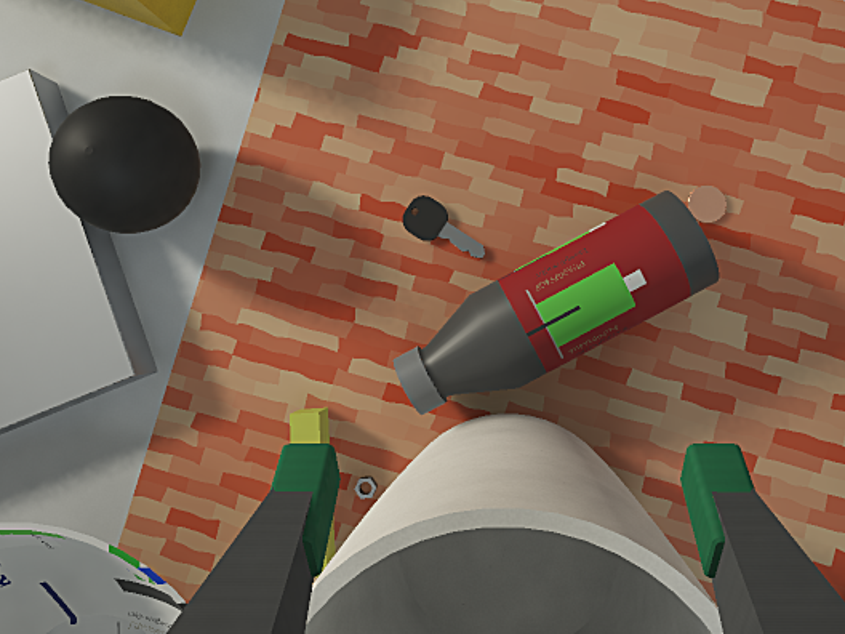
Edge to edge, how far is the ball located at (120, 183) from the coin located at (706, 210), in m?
0.25

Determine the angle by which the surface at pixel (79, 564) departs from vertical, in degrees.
42

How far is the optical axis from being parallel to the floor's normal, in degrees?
7

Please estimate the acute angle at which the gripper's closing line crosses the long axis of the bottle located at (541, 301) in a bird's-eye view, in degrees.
28

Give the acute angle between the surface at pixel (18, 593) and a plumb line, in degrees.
45

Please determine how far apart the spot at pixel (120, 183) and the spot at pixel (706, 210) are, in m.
0.28

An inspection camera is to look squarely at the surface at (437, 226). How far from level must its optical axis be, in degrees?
87

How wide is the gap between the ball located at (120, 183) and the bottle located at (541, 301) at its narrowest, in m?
0.13

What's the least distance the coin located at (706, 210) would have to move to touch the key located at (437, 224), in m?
0.11

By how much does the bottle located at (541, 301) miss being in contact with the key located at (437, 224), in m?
0.02

